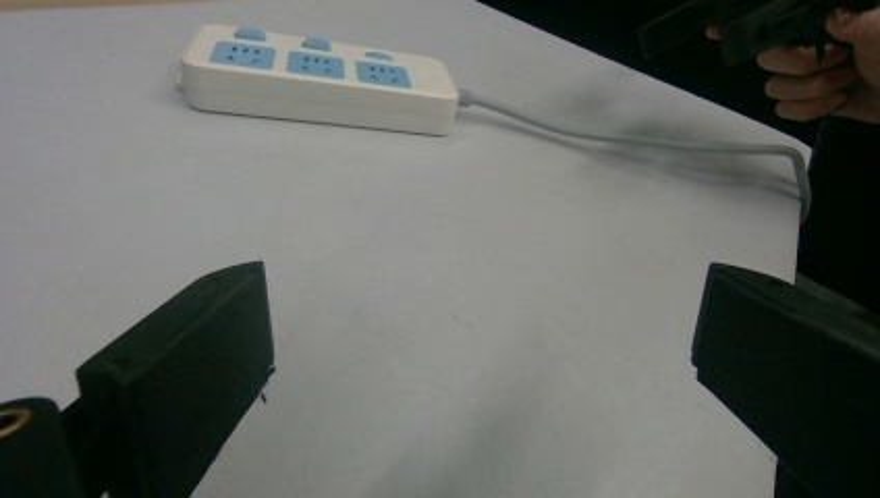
Input: The power strip — how long is it?
Output: 0.162 m.
